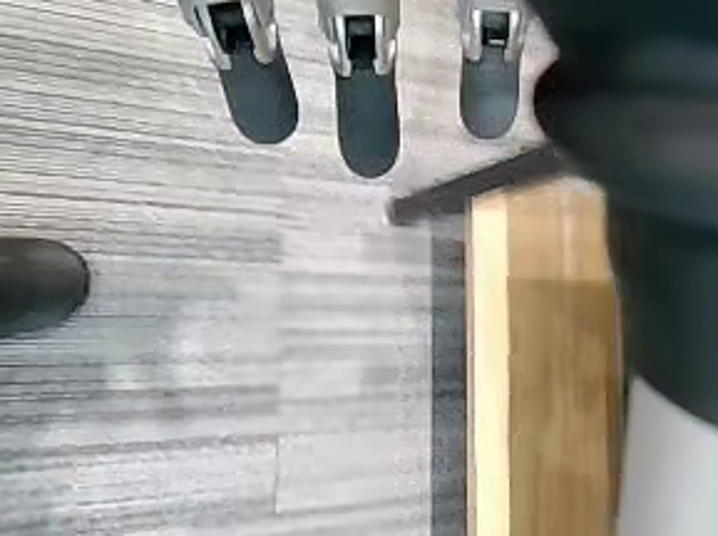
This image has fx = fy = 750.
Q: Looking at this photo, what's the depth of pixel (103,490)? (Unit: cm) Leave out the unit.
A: 52.7
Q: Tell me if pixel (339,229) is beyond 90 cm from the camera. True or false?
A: False.
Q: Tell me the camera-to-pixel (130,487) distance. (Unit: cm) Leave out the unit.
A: 53.4
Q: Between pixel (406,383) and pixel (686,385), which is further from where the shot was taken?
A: pixel (406,383)
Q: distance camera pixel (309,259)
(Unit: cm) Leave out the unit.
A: 59.6
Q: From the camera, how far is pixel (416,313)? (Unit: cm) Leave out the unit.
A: 63.1
